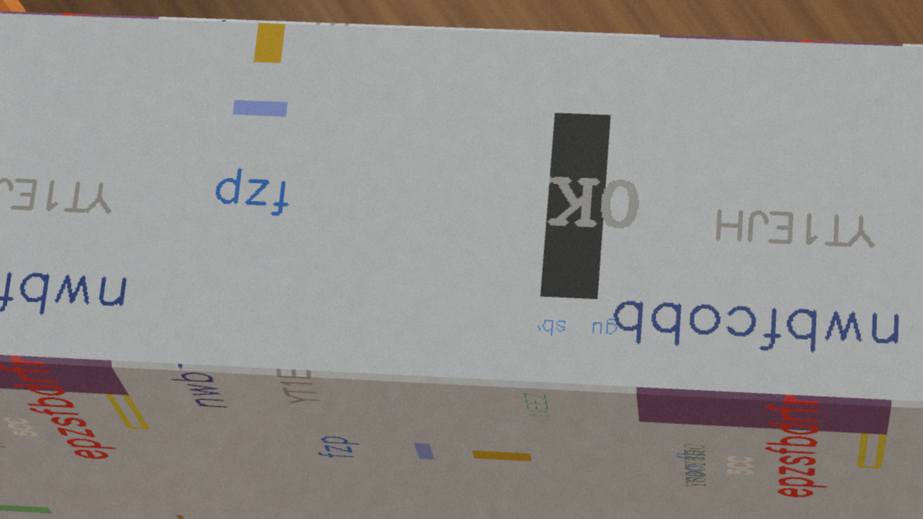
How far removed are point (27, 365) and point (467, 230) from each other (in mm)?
69

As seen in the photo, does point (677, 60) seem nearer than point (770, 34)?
Yes

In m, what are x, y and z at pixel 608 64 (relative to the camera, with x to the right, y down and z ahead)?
(0.023, -0.030, 0.434)

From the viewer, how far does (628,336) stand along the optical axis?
0.418 m

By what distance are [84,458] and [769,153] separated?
12.7 centimetres

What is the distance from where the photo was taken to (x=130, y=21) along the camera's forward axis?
1.458ft

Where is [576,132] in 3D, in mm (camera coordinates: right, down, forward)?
(17, -19, 431)

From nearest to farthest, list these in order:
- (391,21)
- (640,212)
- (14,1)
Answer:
(640,212) → (14,1) → (391,21)

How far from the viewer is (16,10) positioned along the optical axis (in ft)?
2.312

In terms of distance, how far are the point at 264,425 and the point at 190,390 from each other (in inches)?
0.71

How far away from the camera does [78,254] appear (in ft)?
1.413

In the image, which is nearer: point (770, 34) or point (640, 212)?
point (640, 212)

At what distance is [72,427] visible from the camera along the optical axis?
0.455 metres

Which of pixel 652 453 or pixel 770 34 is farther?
pixel 770 34

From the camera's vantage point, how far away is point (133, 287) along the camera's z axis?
0.428m

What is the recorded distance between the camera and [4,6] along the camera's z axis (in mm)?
708

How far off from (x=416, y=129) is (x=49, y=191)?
2.25 inches

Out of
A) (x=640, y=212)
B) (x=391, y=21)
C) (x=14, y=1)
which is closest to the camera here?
(x=640, y=212)

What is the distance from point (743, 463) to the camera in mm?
442

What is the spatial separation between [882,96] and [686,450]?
62 mm

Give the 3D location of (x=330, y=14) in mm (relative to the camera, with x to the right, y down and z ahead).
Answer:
(-35, -65, 754)

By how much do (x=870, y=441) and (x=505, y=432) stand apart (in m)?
0.056

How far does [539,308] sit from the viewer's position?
421 mm
